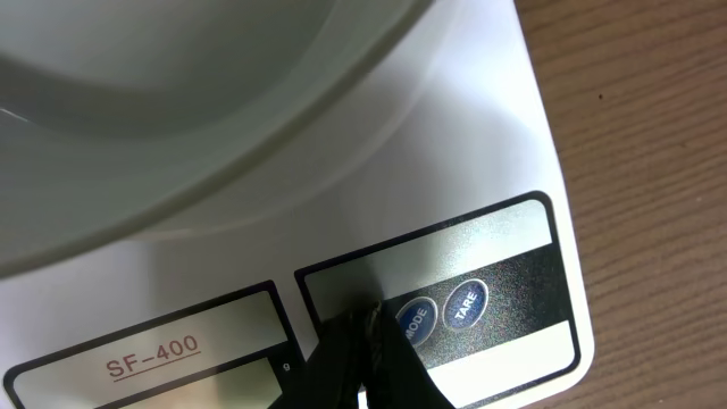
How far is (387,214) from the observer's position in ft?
0.304

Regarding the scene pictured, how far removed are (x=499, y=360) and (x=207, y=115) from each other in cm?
10.2

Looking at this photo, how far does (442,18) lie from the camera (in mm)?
88

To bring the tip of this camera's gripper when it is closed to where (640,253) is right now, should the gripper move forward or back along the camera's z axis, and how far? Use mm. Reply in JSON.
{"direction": "forward", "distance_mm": 26}

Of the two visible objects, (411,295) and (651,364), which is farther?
(651,364)

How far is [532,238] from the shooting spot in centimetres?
9.8

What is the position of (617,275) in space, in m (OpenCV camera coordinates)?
(0.083, 0.023, 0.121)

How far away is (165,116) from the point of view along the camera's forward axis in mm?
90

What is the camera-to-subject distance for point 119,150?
88mm

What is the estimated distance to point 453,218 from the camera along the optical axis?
3.73 inches

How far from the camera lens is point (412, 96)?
89 millimetres

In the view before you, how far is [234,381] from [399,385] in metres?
0.055

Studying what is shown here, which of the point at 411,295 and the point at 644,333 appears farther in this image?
the point at 644,333

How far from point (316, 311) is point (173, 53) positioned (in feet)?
0.239

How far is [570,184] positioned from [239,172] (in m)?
0.101

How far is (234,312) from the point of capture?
0.092 meters

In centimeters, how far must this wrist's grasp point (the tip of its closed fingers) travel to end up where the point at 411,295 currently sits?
1.6

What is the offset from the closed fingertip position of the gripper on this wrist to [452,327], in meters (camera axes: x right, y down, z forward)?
(0.024, 0.000, 0.005)

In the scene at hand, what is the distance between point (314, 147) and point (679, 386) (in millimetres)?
147

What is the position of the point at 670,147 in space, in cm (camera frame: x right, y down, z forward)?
(10.0, -1.9, 12.0)

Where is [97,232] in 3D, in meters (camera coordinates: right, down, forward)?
(-0.062, 0.006, 0.084)

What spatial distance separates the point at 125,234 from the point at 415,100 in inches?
2.95

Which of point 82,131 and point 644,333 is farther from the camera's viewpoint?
point 644,333

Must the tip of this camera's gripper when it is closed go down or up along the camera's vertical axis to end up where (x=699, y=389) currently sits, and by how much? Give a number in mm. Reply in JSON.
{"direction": "down", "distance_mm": 30}

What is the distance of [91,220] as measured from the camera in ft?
0.273
